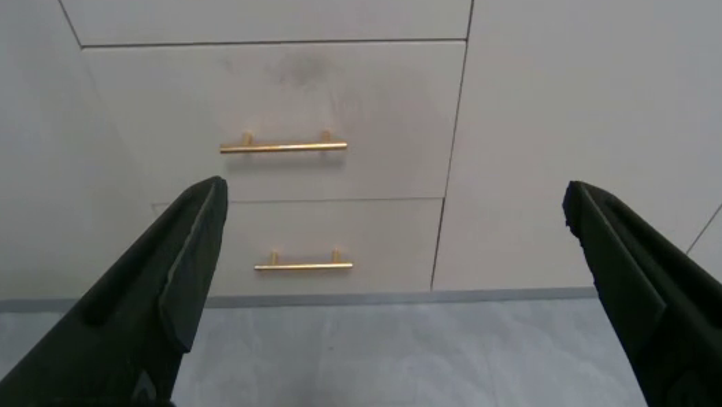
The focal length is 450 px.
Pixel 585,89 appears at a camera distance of 534 mm.
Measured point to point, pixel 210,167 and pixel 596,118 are 506 mm apart.
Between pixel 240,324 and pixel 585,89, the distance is 651 mm.
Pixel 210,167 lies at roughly 600 mm from the camera.
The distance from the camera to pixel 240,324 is 794 mm.
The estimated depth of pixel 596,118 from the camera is 565 mm.
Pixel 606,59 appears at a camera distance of 506 mm.
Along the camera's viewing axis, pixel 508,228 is 709 mm out.
